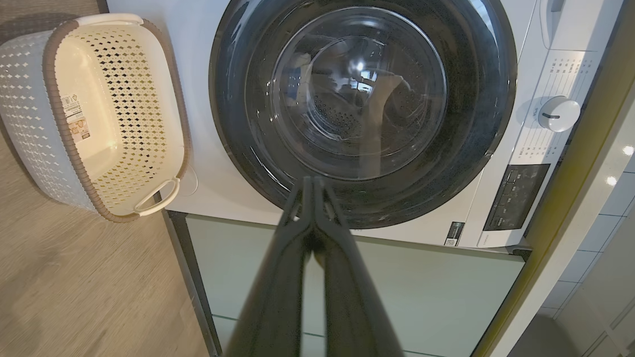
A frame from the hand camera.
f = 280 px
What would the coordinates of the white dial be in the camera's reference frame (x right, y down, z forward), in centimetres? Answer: (37.2, -5.3, 40.3)
